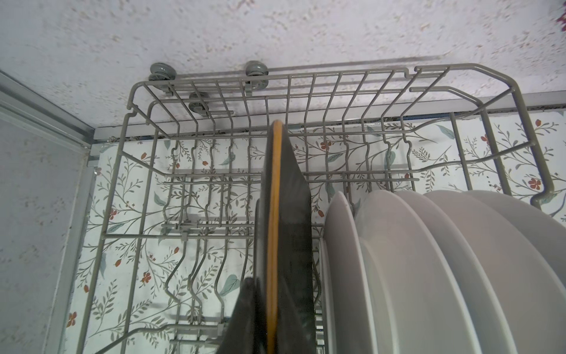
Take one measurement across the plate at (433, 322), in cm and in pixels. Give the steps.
True span ~ 3.9 cm
Edge pixels: (386, 285), (448, 265)
Span in the image = sqrt((448 - 386)**2 + (285 - 265)**2) = 65 px
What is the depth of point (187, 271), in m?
0.27
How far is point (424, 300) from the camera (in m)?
0.10
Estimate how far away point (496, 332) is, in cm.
8.8
